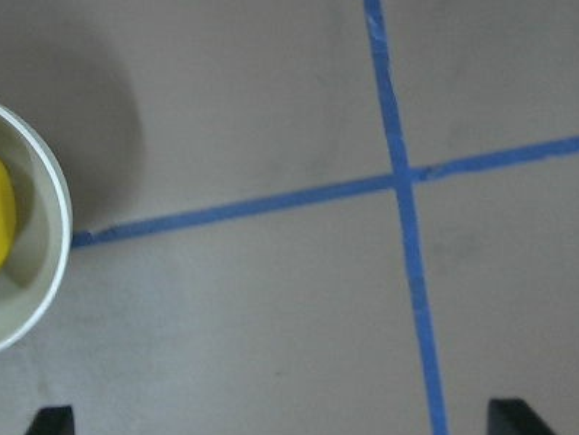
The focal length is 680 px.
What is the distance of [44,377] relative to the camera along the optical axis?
0.425 m

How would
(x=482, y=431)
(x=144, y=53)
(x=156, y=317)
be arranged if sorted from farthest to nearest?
(x=482, y=431), (x=156, y=317), (x=144, y=53)

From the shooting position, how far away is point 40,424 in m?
0.135

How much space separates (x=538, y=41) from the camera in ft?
1.292

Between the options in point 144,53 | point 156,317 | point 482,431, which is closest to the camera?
point 144,53

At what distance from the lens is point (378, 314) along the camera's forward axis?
0.426 meters

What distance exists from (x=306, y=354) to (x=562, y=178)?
0.608 ft

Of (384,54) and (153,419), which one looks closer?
(384,54)

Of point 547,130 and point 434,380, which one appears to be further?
point 434,380

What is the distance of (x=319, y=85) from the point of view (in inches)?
15.44

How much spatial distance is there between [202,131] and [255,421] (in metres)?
0.187

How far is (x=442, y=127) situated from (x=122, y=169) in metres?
0.190

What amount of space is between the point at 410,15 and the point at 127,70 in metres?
0.166

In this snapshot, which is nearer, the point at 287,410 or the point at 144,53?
the point at 144,53

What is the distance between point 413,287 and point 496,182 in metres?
0.079

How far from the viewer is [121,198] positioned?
40.1 centimetres

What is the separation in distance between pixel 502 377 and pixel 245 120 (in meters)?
0.226

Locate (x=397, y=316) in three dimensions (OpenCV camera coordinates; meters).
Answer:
(0.066, 0.060, 0.427)

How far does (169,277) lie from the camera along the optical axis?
1.358 ft

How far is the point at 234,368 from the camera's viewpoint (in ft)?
1.409

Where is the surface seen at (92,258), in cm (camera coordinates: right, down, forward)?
(-12.1, 2.5, 40.9)

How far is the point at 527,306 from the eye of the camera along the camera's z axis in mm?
430

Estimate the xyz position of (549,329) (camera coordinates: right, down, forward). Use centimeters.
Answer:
(15.8, 6.8, 43.5)
